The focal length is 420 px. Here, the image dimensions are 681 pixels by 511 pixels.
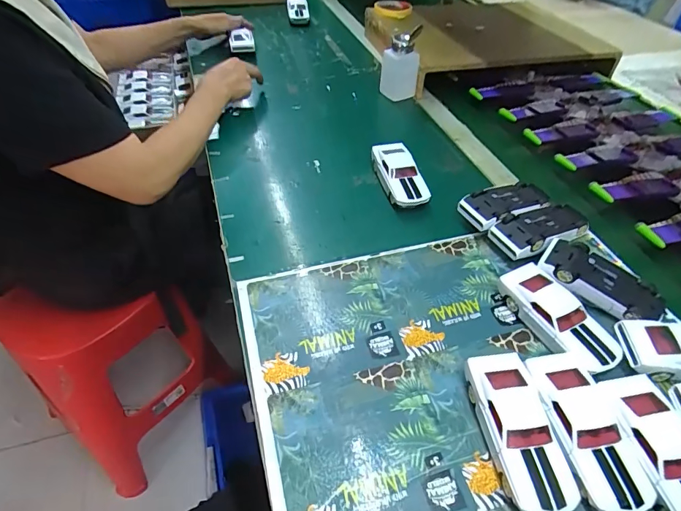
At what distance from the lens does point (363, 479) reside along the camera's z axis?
34.3 centimetres

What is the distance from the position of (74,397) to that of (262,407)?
1.910ft

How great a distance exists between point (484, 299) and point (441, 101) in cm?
44.2

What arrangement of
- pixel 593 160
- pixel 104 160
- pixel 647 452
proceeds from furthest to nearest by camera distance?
pixel 593 160
pixel 104 160
pixel 647 452

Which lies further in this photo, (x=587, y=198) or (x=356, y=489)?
(x=587, y=198)

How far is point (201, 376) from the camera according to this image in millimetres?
1040

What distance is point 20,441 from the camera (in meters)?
1.078

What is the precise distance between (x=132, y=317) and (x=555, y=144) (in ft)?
2.553

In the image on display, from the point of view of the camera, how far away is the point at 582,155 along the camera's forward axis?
0.622 meters

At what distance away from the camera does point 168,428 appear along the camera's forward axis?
115.3cm

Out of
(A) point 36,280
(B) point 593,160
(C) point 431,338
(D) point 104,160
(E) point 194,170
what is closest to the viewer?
(C) point 431,338

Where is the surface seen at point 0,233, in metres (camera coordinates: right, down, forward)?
(-0.496, -0.031, 0.612)

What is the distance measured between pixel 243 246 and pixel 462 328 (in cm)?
28.1

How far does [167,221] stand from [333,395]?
0.542 m

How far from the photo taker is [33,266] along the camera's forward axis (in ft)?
2.168

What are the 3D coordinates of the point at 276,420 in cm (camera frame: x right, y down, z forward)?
(-5.8, 14.9, 37.8)

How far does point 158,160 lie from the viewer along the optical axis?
0.555 meters

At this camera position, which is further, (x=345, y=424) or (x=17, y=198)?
(x=17, y=198)

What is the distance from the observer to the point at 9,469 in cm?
107.0

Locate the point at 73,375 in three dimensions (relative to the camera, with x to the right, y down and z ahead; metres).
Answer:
(-0.471, 0.212, 0.740)

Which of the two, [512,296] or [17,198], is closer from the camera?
[512,296]

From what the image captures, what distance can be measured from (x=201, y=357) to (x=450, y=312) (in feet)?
2.478

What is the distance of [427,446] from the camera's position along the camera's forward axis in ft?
1.188
